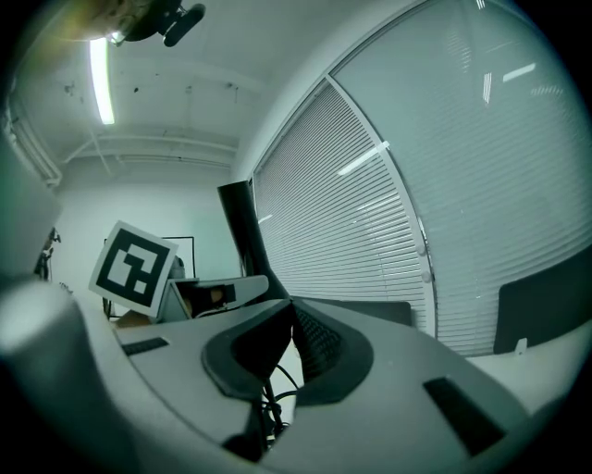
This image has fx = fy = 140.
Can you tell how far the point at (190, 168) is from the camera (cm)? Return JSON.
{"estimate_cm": 205.5}
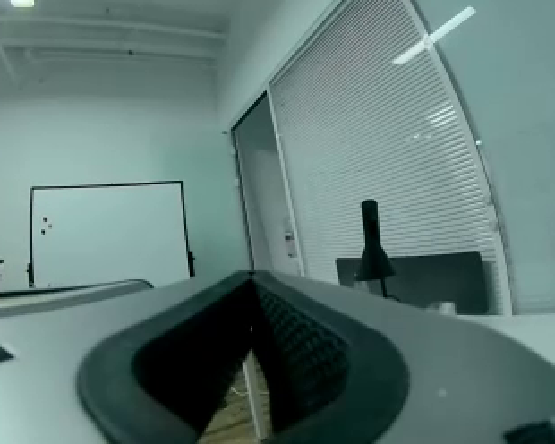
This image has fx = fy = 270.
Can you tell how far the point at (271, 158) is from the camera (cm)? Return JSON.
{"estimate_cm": 235.3}
